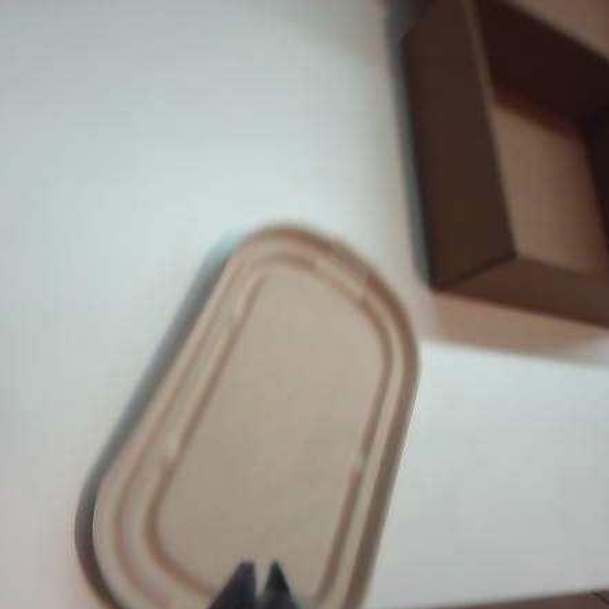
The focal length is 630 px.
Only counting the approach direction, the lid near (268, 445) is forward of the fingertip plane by 6.1 inches.
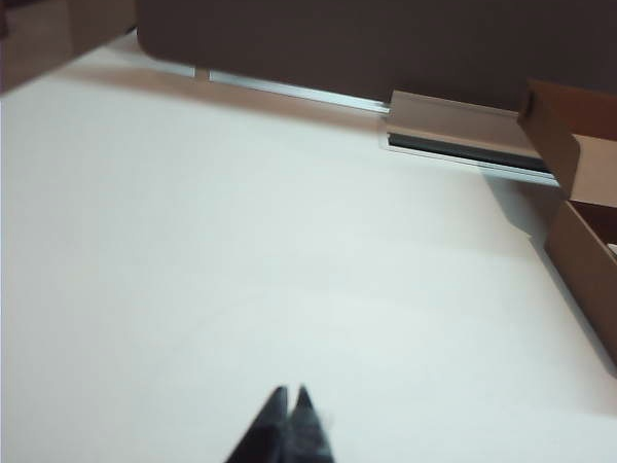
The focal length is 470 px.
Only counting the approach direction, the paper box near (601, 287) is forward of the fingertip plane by 10.9 inches.
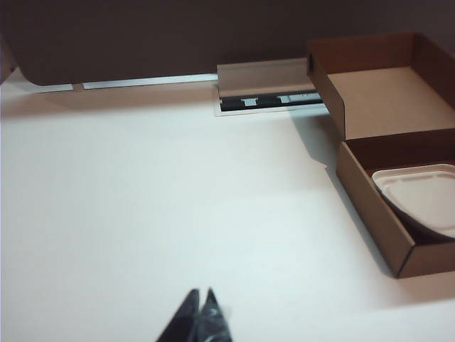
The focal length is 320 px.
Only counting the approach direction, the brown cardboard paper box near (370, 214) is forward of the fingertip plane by 10.7 inches.
